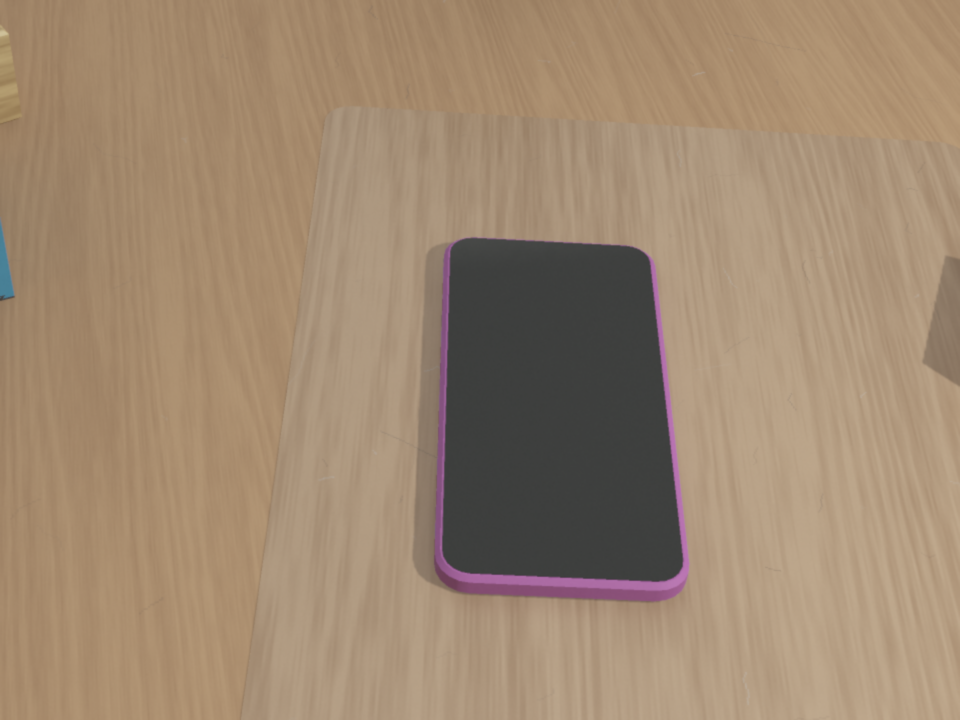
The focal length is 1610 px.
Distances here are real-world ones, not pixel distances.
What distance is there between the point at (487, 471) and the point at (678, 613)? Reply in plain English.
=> 0.072 meters or so.
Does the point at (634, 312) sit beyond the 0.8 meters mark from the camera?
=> No.
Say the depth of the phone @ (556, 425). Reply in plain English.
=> Its depth is about 0.506 meters.
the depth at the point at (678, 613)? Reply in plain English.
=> I'd say 0.466 meters.
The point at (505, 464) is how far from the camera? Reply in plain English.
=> Roughly 0.492 meters.
